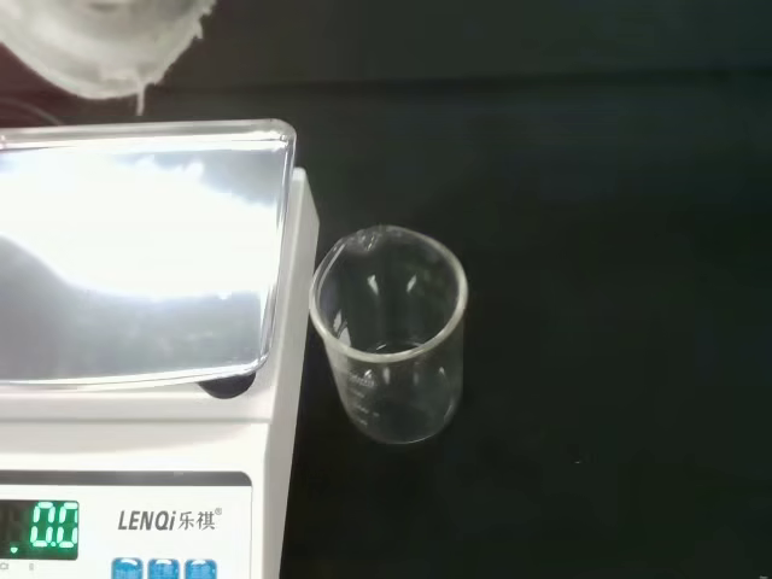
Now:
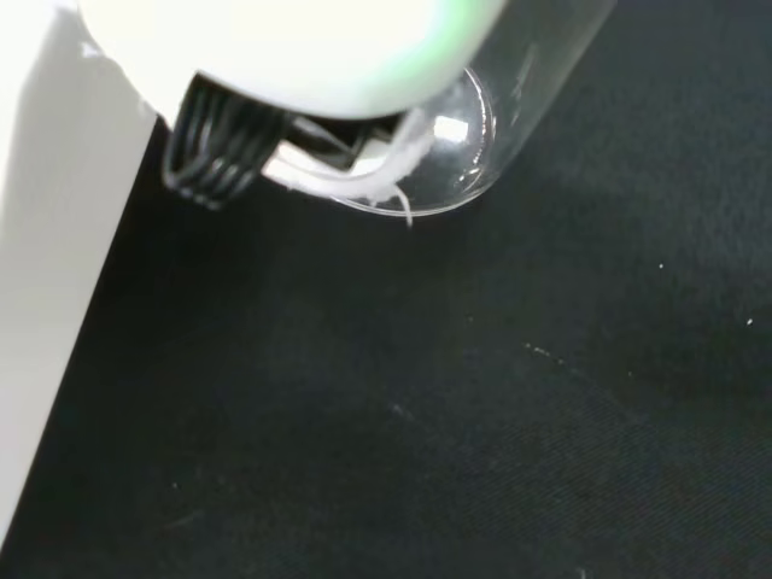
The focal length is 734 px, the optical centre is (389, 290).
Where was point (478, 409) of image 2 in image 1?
[451, 528]
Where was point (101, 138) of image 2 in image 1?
[282, 448]
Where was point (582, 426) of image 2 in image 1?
[498, 528]
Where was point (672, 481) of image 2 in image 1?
[540, 548]
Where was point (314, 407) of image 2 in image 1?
[381, 538]
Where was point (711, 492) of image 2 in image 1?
[558, 550]
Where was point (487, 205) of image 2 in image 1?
[448, 425]
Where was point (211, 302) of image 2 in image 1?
[332, 497]
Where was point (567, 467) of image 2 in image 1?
[492, 548]
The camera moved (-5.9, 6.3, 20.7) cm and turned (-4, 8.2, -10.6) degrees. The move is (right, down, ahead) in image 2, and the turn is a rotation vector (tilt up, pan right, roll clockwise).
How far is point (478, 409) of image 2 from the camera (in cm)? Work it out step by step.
Same point in image 1: (451, 528)
Lens distortion: small
Without the rotation = (451, 528) rotated by (4, -8.2, 10.6) degrees = (307, 471)
Parallax in x = 307 - 478 = -171 px
Pixels from centre = 307 - 389 = -82 px
Depth = (focal length * move right - pixels from centre * move ahead) / parallax = (734 * (-5.9) - (-82) * 20.7) / (-171) = (-4330.6 - (-1697.4)) / (-171) = -2633.2 / (-171) = 15.4 cm
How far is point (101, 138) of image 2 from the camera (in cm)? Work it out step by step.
Same point in image 1: (282, 448)
Lens distortion: small
Without the rotation = (282, 448) rotated by (4, -8.2, 10.6) degrees = (151, 367)
Parallax in y = 367 - 138 = 229 px
Pixels from centre = 367 - 290 = 77 px
Depth = (focal length * move down - pixels from centre * move ahead) / parallax = (734 * 6.3 - 77 * 20.7) / 229 = (4624.2 - 1593.9) / 229 = 3030.3 / 229 = 13.2 cm
